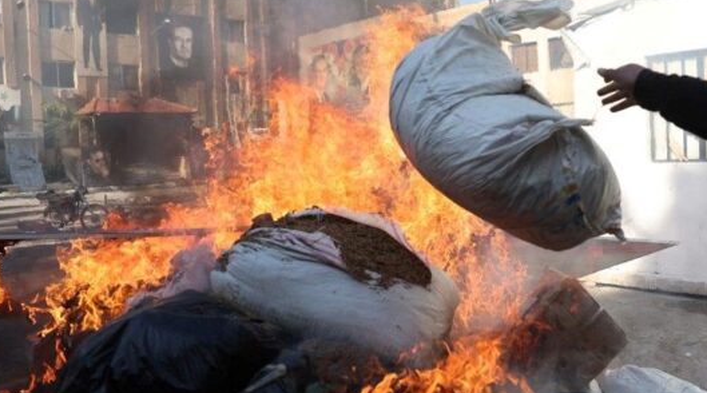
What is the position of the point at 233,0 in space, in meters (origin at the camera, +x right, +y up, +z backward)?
(-1.60, 2.62, -8.70)

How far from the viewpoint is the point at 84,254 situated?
3.46 m

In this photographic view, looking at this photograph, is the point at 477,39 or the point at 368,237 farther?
the point at 368,237

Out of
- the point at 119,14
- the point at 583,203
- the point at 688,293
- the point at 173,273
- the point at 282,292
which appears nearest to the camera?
the point at 583,203

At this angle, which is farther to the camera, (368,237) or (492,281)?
(492,281)

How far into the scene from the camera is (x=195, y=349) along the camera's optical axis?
1802 mm

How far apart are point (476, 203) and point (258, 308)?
82cm

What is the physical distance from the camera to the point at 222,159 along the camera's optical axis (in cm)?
469

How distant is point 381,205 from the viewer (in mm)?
3484

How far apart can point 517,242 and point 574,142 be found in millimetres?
1743

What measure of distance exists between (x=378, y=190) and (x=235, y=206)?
90 cm

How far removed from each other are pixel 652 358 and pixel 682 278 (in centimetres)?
231

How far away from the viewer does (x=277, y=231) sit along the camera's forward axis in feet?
7.49

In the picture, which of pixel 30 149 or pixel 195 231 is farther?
pixel 30 149

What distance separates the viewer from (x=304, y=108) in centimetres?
458

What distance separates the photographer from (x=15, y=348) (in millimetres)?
5254

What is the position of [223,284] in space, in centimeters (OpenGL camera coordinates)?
(-44, -30, -224)

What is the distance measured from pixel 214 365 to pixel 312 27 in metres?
7.13

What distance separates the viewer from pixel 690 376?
403 centimetres

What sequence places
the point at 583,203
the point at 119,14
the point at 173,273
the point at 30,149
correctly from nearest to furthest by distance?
the point at 583,203 < the point at 173,273 < the point at 119,14 < the point at 30,149

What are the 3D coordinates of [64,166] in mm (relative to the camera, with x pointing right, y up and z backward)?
(-8745, 929, -20300)

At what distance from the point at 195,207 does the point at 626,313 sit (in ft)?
12.6

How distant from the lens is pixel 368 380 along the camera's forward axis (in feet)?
6.38
